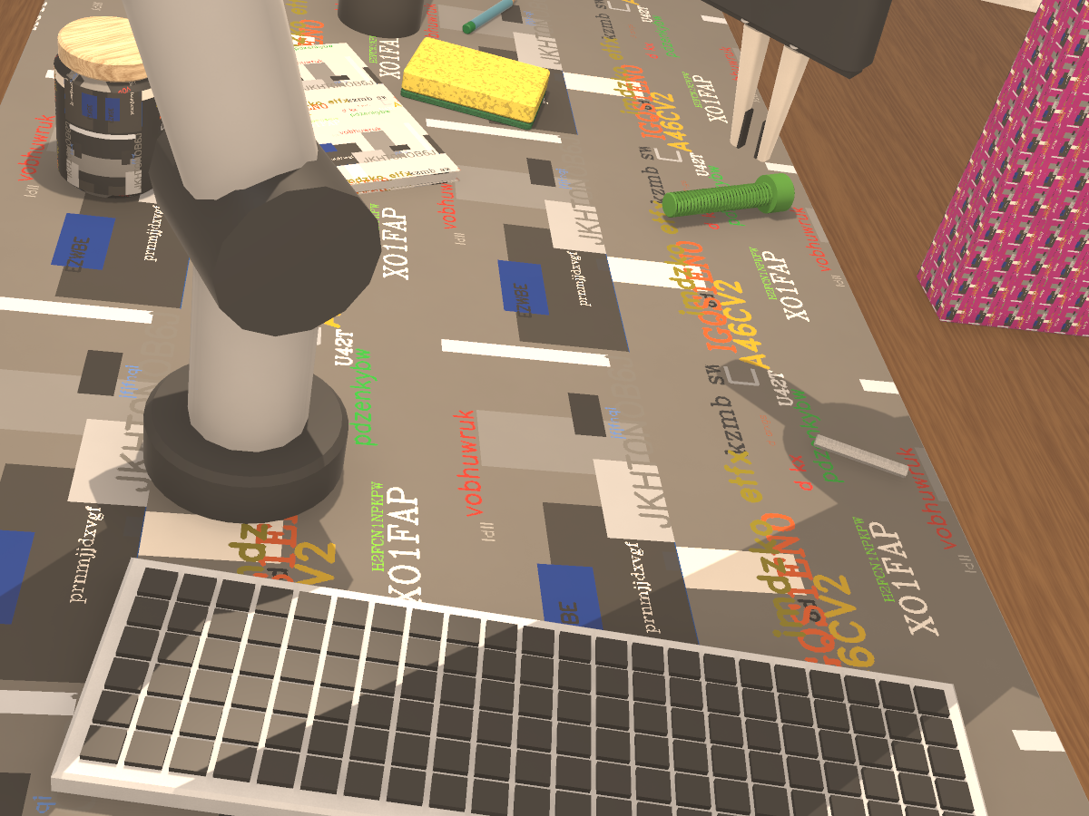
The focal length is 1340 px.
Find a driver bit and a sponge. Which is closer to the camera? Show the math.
Driver bit: at (861, 456), depth ≈ 86.2 cm
Sponge: at (475, 82), depth ≈ 111.2 cm
Compare the depths: 86.2 < 111.2
Closer to the camera: driver bit
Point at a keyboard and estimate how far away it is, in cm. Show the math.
Location: (481, 714)
Edge pixels: (88, 673), (982, 795)
Apparent size = √((982 − 88)² + (795 − 673)²) = 902 px
Actual size ≈ 43.2 cm
Depth = focal length × actual size / apparent size = 1340 × 43.2 / 902 = 64.2 cm
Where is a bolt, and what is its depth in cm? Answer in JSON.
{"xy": [733, 198], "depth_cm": 105.7}
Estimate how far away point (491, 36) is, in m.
1.24
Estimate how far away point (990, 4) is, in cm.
344.4
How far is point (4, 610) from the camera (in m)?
0.65
